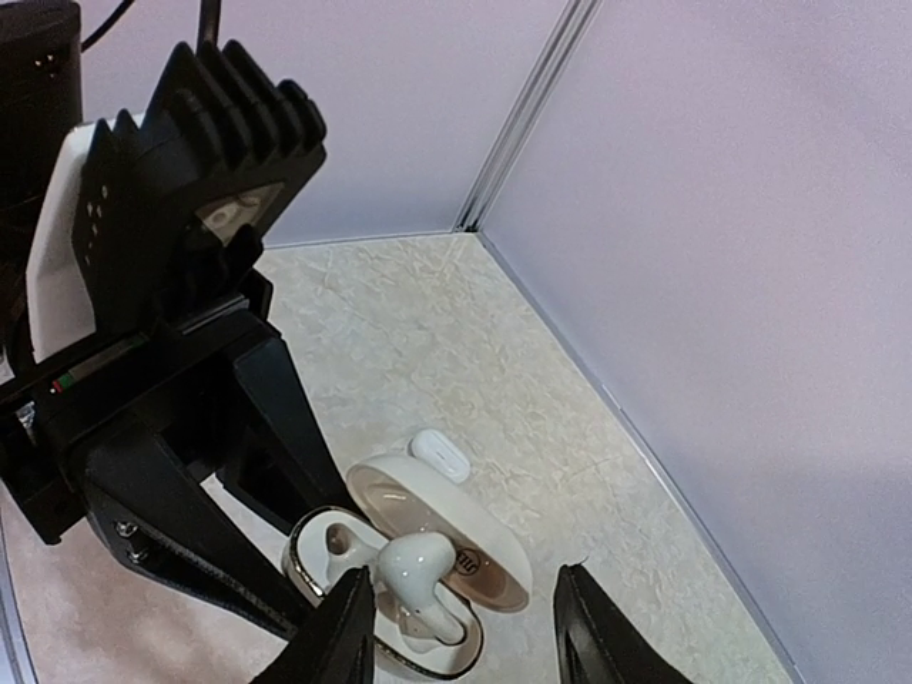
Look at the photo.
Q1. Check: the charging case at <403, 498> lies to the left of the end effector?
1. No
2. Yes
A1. 2

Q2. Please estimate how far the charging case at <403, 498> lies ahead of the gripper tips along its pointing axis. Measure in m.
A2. 0.020m

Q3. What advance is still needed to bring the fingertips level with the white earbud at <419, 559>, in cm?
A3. 0.6cm

